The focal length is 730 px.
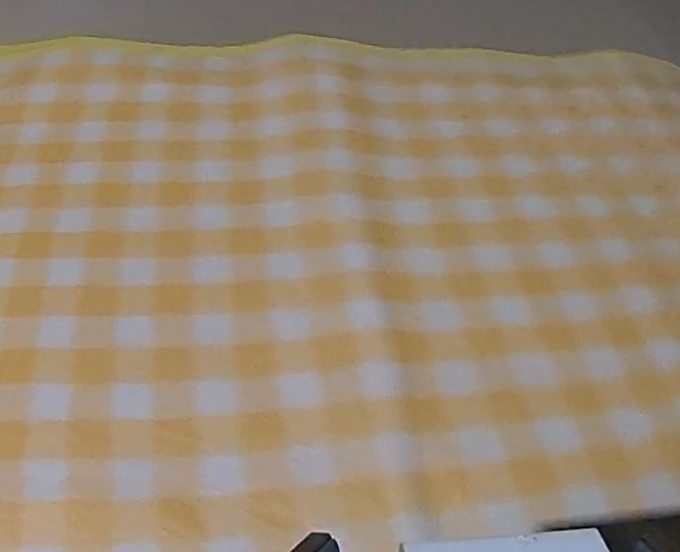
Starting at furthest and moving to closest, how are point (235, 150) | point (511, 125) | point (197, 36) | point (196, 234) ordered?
point (197, 36) > point (511, 125) > point (235, 150) > point (196, 234)

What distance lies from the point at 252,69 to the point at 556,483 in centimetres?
34.9

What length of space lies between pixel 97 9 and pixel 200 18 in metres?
0.089

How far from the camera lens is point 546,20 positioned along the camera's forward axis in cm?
61.6

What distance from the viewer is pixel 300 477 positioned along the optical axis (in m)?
0.304

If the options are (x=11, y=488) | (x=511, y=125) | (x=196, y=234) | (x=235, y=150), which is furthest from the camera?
(x=511, y=125)

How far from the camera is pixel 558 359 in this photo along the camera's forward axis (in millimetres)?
355

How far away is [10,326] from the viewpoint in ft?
1.106

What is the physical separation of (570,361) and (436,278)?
0.084 m

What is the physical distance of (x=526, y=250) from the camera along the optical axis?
0.409 meters

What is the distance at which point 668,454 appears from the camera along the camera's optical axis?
0.318 meters

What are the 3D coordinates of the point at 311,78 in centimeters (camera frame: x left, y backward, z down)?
(2.3, -49.3, -13.5)

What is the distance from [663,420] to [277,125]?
29.2 centimetres

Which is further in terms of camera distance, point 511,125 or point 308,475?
point 511,125

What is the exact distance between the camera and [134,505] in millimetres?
286

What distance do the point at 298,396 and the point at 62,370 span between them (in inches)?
4.47

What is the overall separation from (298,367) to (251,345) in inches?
1.02

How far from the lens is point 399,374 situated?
343mm

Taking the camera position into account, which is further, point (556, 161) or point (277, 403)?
point (556, 161)

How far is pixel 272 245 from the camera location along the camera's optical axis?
0.397 m

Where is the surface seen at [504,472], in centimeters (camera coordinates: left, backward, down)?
(-7.2, -31.0, 8.7)

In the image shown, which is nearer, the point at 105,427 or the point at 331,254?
the point at 105,427

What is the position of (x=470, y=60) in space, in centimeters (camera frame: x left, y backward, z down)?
(-9.5, -54.5, -16.9)
